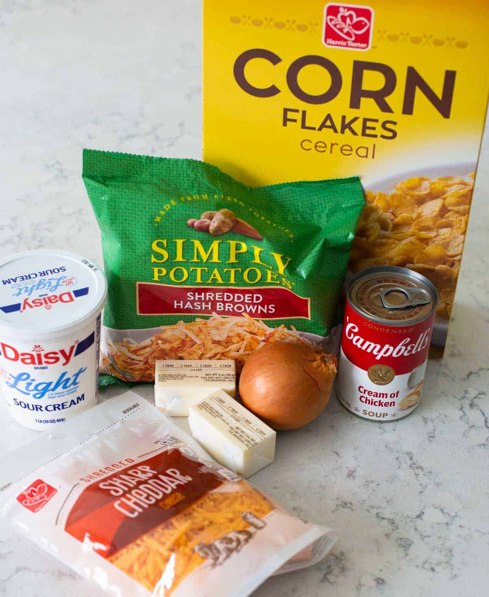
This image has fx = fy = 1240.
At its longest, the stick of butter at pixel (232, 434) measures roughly seven centimetres.
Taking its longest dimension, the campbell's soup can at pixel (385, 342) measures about eleven centimetres.
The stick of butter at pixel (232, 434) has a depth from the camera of eighty-seven centimetres.
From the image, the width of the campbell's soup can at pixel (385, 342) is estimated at six centimetres.
